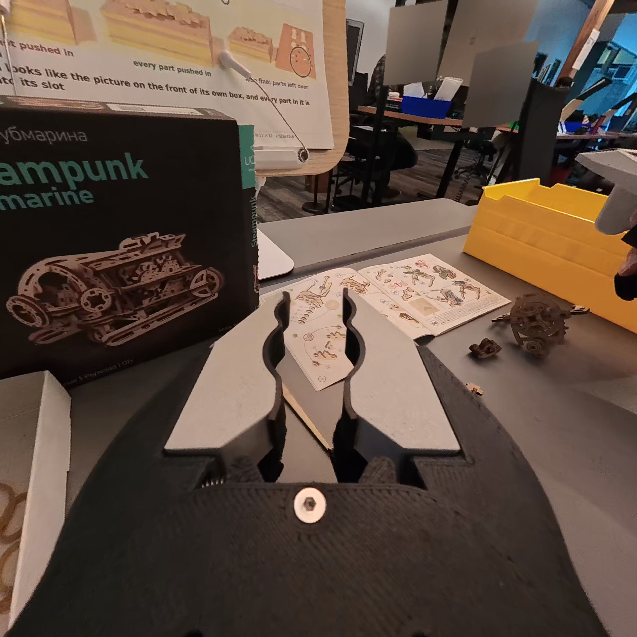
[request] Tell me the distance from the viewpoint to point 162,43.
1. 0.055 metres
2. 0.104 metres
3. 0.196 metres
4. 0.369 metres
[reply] 3
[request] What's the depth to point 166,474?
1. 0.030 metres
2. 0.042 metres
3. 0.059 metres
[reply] 3
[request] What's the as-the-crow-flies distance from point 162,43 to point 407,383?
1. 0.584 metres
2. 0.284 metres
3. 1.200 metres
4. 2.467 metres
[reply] 2
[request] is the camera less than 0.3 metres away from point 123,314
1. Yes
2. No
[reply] 1
